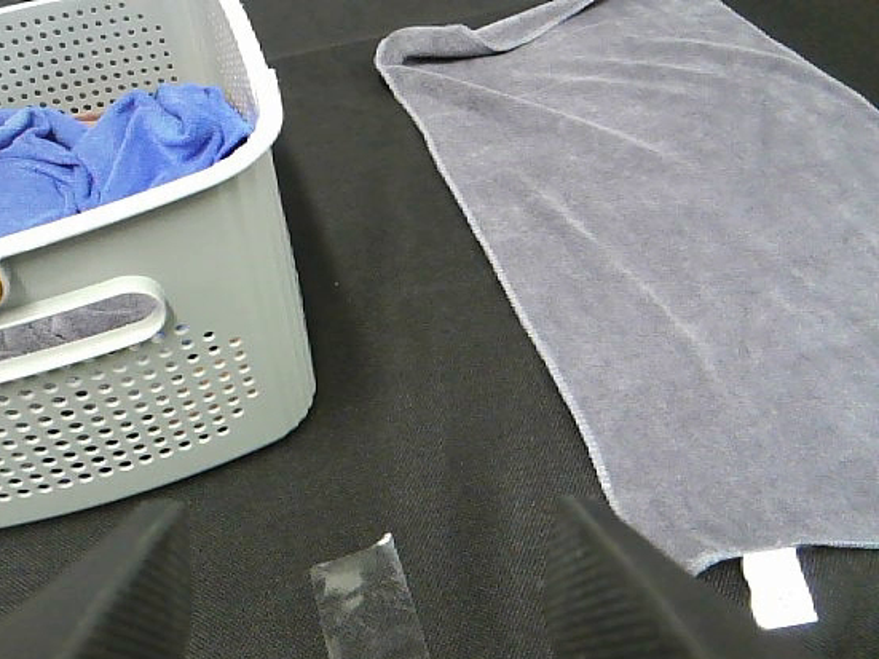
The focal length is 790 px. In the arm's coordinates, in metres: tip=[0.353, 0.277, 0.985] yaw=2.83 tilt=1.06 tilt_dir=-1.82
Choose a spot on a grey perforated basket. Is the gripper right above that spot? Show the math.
Grey perforated basket: at (163, 366)
Where the gripper would land: below the image
Error right in the image ≈ -0.105 m
Error up in the image ≈ 0.171 m
Image right, in the arm's axes = (cos(yaw), sin(yaw)) = (cos(2.83), sin(2.83)) = (-0.952, 0.307)
Image up, in the arm's axes = (-sin(yaw), cos(yaw)) = (-0.307, -0.952)
Move = error right × image right + error up × image up = -0.105 × (-0.952, 0.307) + 0.171 × (-0.307, -0.952) = (0.047, -0.195) m
Target = tip + move = (0.353, 0.277) + (0.047, -0.195) = (0.400, 0.082) m
Distance to move = √(0.047² + (-0.195)²) = 0.201 m
Lined up (within 0.02 m)? 0.201 ≥ 0.02, so no
